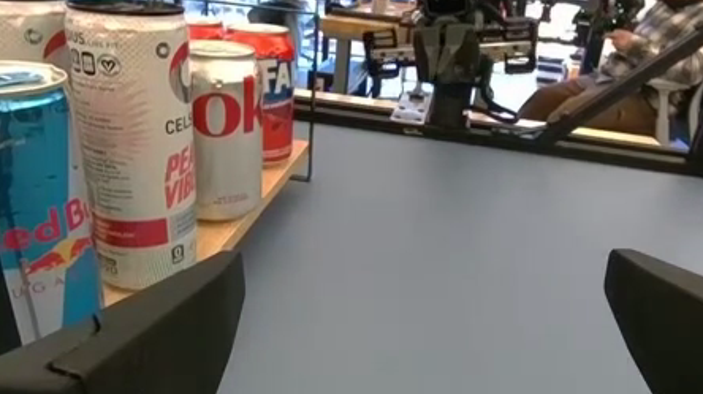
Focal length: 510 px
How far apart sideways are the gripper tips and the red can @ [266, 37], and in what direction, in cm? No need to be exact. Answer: 11 centimeters to the left
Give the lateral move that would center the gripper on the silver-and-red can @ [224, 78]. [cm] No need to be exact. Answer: 11 centimeters to the left
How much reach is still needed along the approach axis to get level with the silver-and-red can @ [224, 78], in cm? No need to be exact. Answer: 24 centimeters
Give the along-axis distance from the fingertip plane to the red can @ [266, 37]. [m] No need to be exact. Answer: 0.36 meters
